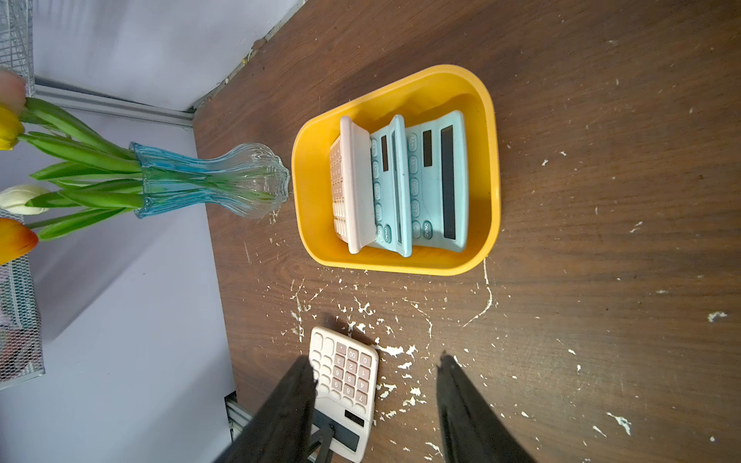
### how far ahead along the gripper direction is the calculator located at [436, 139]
0.196 meters.

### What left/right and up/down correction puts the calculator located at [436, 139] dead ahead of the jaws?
Right by 0.060 meters, up by 0.046 meters.

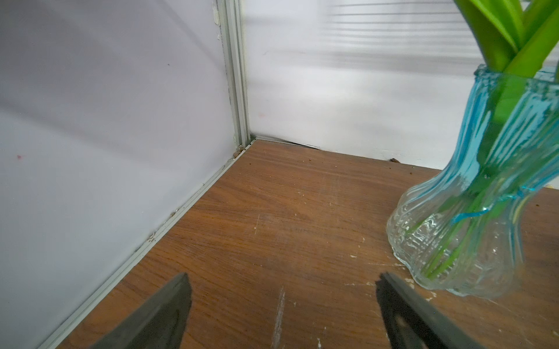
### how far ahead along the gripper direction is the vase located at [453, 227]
0.077 meters.

